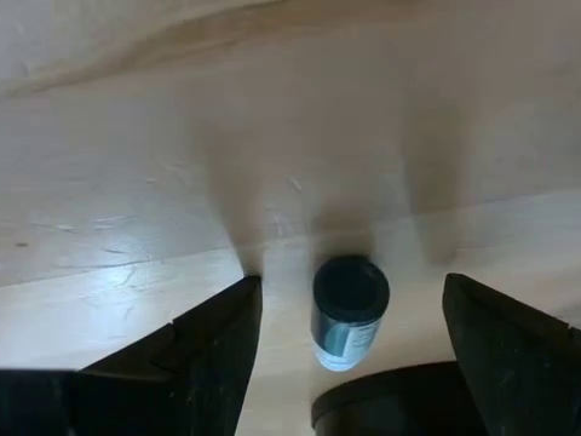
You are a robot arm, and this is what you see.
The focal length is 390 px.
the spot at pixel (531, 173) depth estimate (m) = 0.077
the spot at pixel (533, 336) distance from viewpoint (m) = 0.066
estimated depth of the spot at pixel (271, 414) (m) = 0.212
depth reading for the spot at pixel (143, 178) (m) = 0.074
